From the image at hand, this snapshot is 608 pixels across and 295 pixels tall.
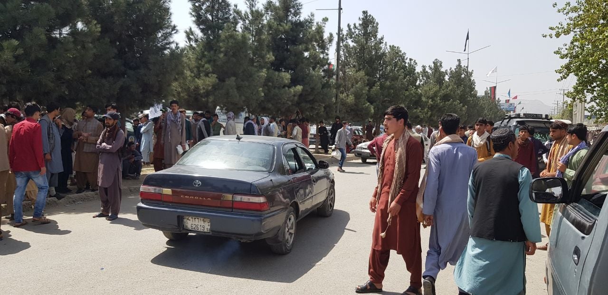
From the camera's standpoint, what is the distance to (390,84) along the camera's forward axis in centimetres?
3022

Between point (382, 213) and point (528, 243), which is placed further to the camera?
point (382, 213)

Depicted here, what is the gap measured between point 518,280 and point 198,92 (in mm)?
14679

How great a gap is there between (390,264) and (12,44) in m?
7.99

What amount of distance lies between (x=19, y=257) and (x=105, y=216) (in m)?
2.37

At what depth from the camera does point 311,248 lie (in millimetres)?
6309

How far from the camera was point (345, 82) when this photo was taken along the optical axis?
99.0 ft

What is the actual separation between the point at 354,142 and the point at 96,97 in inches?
809

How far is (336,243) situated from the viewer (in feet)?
21.7

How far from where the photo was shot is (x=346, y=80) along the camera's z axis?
30031 millimetres

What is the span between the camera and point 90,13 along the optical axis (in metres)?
11.7

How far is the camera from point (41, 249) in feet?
19.4

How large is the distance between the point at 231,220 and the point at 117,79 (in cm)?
834

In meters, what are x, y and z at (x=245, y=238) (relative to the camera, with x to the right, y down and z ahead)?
(-0.68, 1.06, 5.28)

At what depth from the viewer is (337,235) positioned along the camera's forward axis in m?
7.08

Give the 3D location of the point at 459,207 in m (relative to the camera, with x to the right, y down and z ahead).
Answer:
(1.51, 0.59, 4.44)

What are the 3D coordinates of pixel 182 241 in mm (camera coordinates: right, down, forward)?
(-1730, 1332, 6465)

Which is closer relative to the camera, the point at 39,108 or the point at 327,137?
the point at 39,108

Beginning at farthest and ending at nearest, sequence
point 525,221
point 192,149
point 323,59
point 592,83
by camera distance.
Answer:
point 323,59
point 592,83
point 192,149
point 525,221

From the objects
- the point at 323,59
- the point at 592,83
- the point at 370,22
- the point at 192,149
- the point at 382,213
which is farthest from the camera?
the point at 370,22

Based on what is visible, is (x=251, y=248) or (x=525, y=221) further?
(x=251, y=248)

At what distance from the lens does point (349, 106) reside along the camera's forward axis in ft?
91.5

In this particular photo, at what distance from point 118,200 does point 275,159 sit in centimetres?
333
